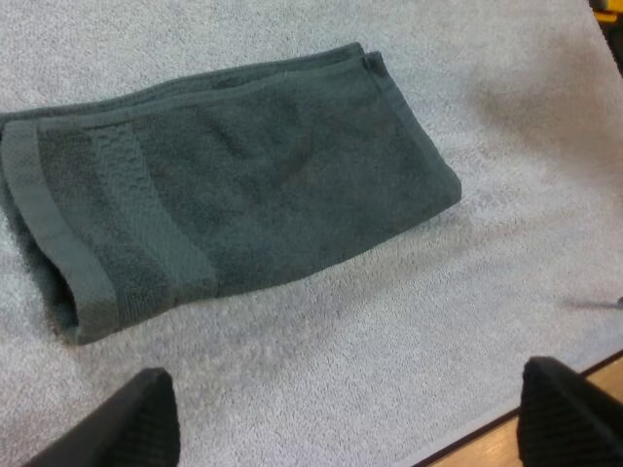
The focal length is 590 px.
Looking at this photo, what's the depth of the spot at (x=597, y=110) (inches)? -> About 24.2 in
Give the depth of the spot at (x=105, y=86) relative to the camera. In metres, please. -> About 0.360 m
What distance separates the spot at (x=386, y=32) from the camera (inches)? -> About 19.5 in
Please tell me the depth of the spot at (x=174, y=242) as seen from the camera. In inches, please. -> About 13.8 in
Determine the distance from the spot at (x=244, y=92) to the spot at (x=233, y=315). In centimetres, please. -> About 15.5 cm
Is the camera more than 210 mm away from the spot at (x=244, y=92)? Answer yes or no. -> Yes
